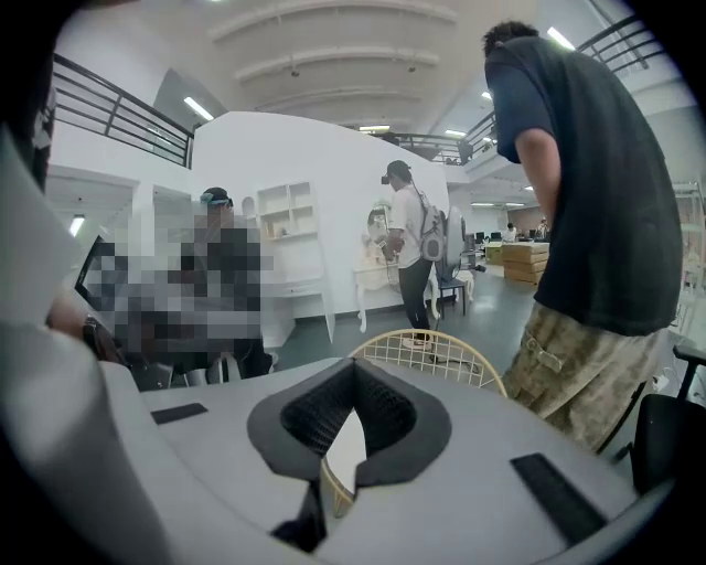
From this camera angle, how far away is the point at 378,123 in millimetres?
4833

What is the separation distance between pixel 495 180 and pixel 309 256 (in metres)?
4.756

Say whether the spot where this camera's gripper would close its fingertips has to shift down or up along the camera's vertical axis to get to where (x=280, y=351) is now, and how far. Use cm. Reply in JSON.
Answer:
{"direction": "down", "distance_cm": 77.0}

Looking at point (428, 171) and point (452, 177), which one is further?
point (452, 177)

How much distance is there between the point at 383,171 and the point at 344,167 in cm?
51.7

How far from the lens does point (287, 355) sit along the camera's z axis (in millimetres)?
1619

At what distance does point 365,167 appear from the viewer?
198.5 cm

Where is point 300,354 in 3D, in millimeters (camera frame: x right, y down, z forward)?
(-581, 801, 1629)

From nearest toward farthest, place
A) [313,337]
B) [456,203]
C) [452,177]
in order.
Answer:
[313,337]
[452,177]
[456,203]

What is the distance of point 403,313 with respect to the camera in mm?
2245

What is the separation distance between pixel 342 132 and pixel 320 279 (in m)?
2.033

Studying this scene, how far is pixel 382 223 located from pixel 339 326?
1.471m

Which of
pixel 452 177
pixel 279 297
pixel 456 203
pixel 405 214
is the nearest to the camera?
pixel 405 214

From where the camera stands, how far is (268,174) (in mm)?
1910

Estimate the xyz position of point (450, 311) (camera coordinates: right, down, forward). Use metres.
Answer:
(1.277, 0.445, 2.062)

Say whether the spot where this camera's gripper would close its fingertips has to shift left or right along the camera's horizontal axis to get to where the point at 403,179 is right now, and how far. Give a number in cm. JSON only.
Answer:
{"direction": "right", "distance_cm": 39.7}

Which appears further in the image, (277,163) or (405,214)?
(277,163)

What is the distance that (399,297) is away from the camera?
2340 mm

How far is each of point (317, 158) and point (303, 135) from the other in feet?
1.443

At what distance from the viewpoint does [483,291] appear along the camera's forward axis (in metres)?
2.467

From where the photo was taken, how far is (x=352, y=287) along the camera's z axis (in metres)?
2.268

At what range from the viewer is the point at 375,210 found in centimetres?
209.3

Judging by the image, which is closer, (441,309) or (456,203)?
(441,309)

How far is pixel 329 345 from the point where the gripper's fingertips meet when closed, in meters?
1.804

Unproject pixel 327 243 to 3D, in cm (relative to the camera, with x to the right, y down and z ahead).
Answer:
(-37.3, -46.1, 213.2)

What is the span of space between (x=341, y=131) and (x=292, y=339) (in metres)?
2.844

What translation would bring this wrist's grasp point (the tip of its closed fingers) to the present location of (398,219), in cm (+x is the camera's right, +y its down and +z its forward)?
(32.0, -48.8, 105.4)
